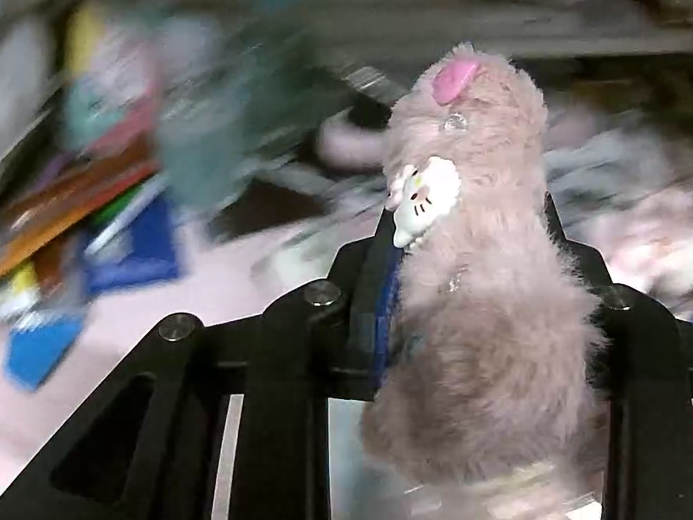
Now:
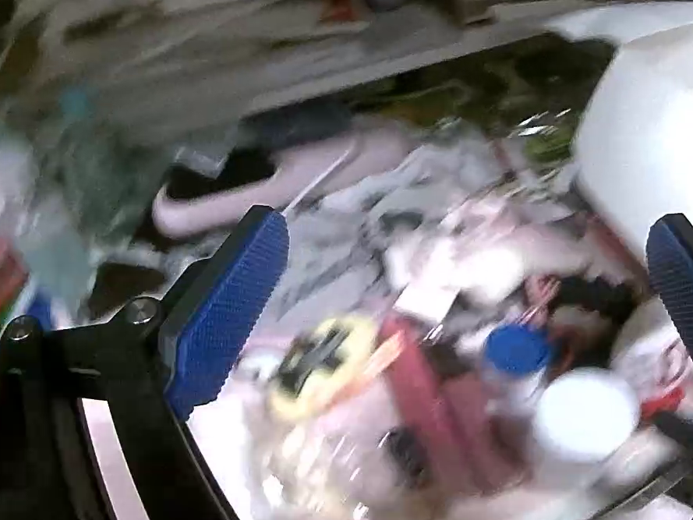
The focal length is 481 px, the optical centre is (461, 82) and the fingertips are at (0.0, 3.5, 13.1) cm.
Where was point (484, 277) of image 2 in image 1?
[677, 266]
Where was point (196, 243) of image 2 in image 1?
[370, 177]
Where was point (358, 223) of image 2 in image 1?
[545, 192]
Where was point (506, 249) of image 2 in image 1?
out of view
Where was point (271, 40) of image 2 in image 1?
out of view
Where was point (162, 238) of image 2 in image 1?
[328, 165]
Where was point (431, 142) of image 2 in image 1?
[615, 129]
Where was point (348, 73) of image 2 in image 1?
[560, 41]
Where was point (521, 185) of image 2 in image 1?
out of view
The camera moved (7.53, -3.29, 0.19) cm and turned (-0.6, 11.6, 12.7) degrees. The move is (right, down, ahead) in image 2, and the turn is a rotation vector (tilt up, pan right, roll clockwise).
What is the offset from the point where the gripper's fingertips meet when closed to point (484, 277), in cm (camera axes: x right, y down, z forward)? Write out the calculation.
In image 1: (677, 266)
Lens distortion: too large to triangulate
Depth: about 24.1 cm
Right of the camera: about 1.2 cm
Down from the camera: about 10.4 cm
Offset = (right, down, depth) - fingertips = (1.2, 10.4, 24.1) - (0.0, 3.5, 13.1) = (1.2, 6.9, 11.0) cm
Between the fingers? no
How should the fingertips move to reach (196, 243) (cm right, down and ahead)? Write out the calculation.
In image 1: (370, 177)
Lens distortion: too large to triangulate
Depth: about 27.1 cm
Right of the camera: about -17.5 cm
Down from the camera: about 10.7 cm
Offset = (right, down, depth) - fingertips = (-17.5, 10.7, 27.1) - (0.0, 3.5, 13.1) = (-17.5, 7.2, 14.0) cm
Between the fingers? no
